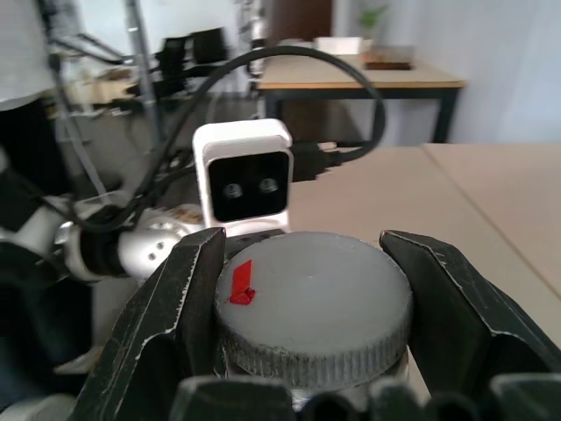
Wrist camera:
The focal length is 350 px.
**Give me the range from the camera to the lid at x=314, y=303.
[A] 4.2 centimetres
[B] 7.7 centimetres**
[B]

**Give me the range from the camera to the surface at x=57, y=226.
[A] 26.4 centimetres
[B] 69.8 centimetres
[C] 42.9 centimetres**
[A]

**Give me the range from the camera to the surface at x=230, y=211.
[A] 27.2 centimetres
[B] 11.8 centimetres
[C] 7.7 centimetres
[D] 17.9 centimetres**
[D]

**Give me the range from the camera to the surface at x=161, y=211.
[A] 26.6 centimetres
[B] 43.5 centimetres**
[A]

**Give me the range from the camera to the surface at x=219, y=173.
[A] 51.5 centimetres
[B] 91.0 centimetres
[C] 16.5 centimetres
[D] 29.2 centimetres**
[C]

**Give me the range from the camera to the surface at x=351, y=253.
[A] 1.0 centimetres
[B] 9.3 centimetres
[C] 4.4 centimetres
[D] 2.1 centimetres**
[B]

